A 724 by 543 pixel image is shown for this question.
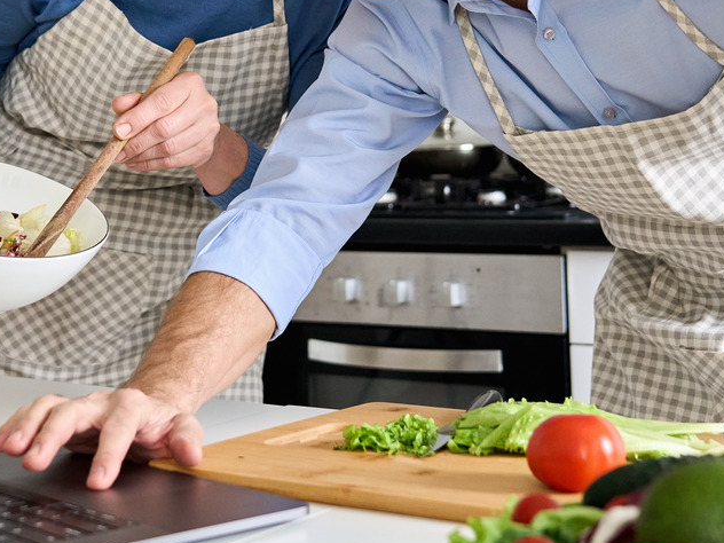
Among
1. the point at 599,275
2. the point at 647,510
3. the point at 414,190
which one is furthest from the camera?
the point at 414,190

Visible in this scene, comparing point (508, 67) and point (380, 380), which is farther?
point (380, 380)

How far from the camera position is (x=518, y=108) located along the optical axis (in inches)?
48.6

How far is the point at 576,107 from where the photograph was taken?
3.96ft

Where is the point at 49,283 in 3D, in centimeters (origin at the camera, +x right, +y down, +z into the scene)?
(-32, 1, 108)

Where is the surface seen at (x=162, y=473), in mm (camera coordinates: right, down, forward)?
(-159, 161, 841)

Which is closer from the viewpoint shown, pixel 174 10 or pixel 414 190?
pixel 174 10

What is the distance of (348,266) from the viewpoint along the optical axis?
86.3 inches

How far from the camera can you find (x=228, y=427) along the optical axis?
106 centimetres

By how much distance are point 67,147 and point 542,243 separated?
871 mm

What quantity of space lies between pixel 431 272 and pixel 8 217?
1.01 meters

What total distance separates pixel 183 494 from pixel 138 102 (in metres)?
0.59

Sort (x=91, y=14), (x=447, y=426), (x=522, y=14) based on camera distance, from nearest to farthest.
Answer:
(x=447, y=426) → (x=522, y=14) → (x=91, y=14)

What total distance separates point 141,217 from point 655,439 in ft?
3.01

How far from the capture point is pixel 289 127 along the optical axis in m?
1.24

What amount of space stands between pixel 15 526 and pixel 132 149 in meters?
0.62

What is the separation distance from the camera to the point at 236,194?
4.69 feet

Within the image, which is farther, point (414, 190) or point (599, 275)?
point (414, 190)

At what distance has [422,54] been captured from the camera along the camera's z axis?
4.03ft

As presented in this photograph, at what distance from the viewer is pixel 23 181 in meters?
1.35

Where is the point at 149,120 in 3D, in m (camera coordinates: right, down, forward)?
(-0.24, -0.17, 1.21)

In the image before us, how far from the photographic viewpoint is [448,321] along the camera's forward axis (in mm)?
2090

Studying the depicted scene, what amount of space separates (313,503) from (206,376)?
260 mm
